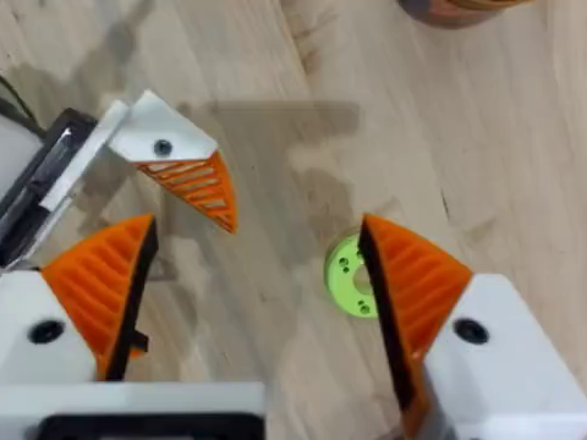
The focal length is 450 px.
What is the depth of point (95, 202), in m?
0.441
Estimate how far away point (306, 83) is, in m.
0.430
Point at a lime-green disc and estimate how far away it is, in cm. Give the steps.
Pixel: (355, 300)
Endpoints: (338, 243), (356, 315)
Span in pixels = √((356 − 338)² + (315 − 243)²) = 74 px
True span ≈ 7.9 cm
Distance from the camera = focal length × true span / span in pixels = 450 × 7.9 / 74 = 48.0 cm
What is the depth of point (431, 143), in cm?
44.9
